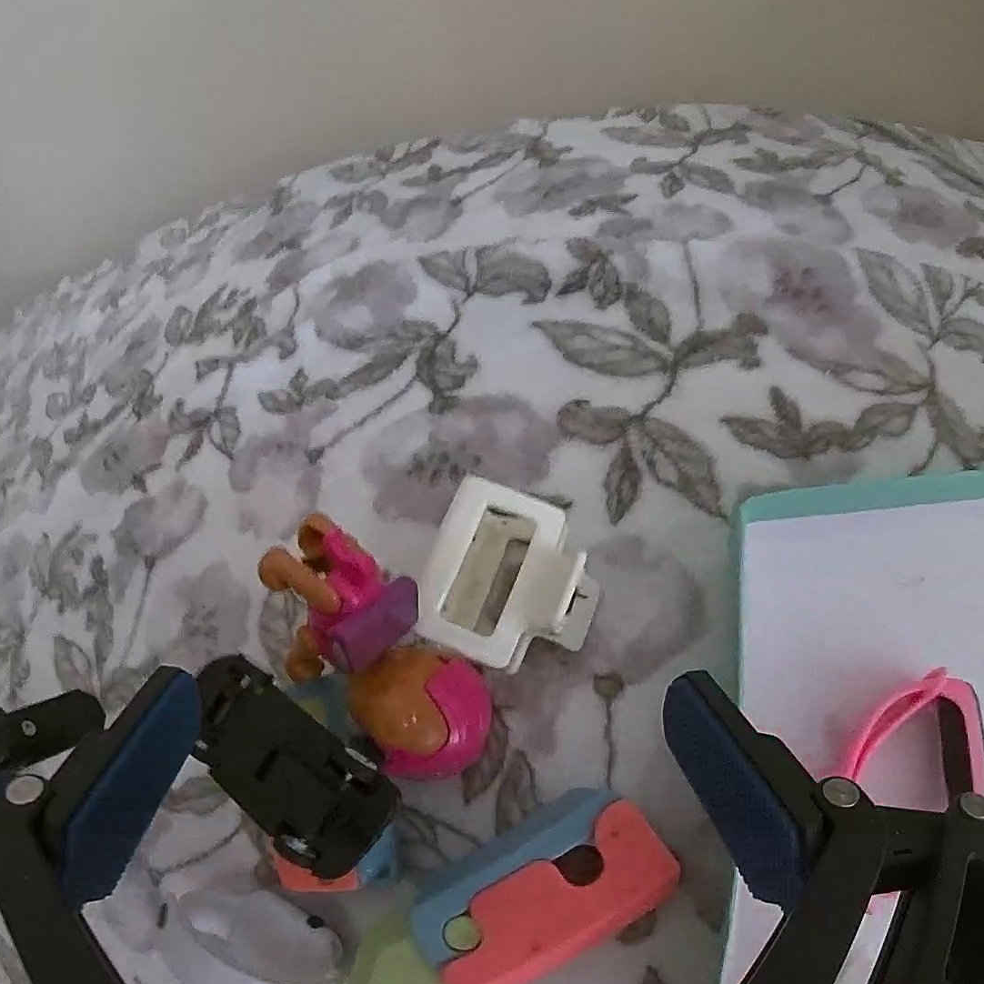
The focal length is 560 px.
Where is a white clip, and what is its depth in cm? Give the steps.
Location: (500, 582)
Opposite edges: (482, 664), (543, 501)
Apparent span = √((543 − 482)² + (664 − 501)²) = 174 px
True span ≈ 5.1 cm
Distance from the camera = focal length × true span ÷ apparent span = 560 × 5.1 ÷ 174 = 16.4 cm
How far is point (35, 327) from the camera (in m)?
0.538
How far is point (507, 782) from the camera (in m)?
0.153
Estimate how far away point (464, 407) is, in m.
0.223
